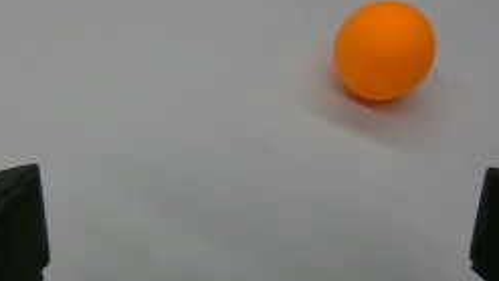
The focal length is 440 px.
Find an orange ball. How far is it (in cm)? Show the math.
Pixel: (386, 37)
Edge pixels: (334, 50), (435, 50)
Span in the image = 435 - 334 = 101 px
True span ~ 3.7 cm
Depth = focal length * true span / span in the image = 440 * 3.7 / 101 = 16.1 cm
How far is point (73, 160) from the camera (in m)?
0.173
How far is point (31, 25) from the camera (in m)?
0.221
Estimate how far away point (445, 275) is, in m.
0.149
